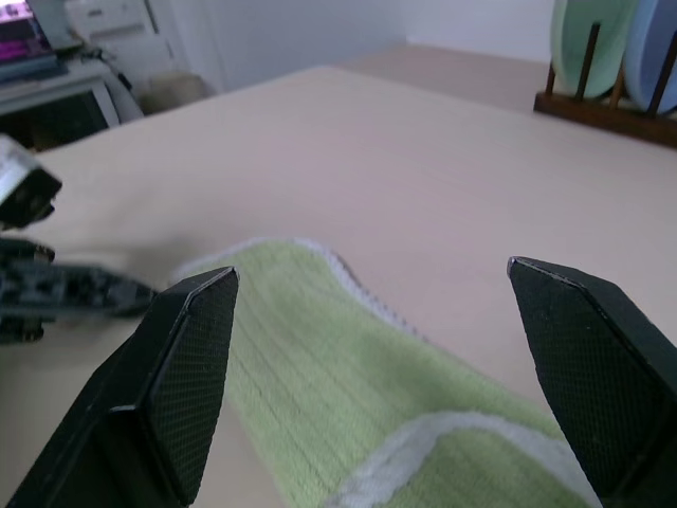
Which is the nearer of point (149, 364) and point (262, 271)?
point (149, 364)

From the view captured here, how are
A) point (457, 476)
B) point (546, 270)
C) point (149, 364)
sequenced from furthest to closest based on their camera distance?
point (457, 476) → point (546, 270) → point (149, 364)

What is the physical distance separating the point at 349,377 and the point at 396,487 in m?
0.061

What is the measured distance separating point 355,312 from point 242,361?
2.85 inches

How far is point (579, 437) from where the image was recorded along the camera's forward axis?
75mm

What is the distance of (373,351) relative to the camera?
0.228m

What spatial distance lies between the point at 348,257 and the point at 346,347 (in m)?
0.084

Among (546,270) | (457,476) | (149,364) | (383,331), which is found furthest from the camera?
(383,331)

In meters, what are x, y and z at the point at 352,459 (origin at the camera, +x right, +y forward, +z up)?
(0.009, 0.182, -0.090)

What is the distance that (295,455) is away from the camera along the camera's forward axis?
0.189 metres

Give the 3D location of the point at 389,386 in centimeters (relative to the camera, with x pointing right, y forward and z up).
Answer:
(2.8, 20.9, -6.7)

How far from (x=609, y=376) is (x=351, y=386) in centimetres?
15.9

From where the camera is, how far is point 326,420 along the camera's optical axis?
201 millimetres

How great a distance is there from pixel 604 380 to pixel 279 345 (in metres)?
0.196

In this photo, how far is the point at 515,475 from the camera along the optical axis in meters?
0.161

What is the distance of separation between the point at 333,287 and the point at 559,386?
0.200 meters

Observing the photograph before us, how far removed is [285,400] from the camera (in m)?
0.214

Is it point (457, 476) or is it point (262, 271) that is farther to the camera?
point (262, 271)

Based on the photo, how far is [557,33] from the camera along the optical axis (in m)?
0.412

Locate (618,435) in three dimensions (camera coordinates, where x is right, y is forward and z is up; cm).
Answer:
(4.5, 6.5, -2.8)

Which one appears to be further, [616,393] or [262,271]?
[262,271]

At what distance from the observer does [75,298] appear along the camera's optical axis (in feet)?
0.779

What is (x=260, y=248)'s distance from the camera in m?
0.325
